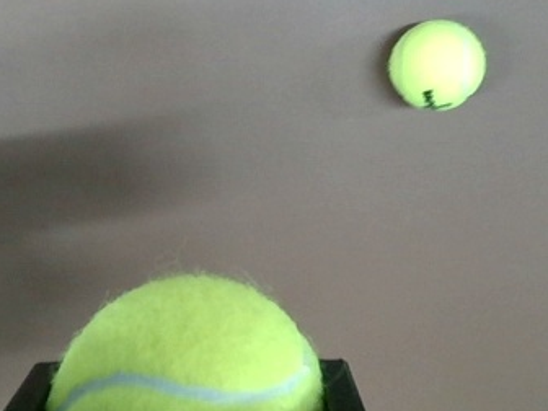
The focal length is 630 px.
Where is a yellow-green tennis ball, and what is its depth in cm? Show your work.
Position in the image: (436, 64)
Opposite edges: (403, 98), (470, 31)
Apparent span = √((470 - 403)² + (98 - 31)²) = 95 px
Actual span ≈ 6.7 cm
Depth = focal length × actual span / apparent span = 630 × 6.7 / 95 = 44.4 cm
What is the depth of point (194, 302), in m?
0.137
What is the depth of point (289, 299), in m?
0.568
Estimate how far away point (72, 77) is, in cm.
50.8
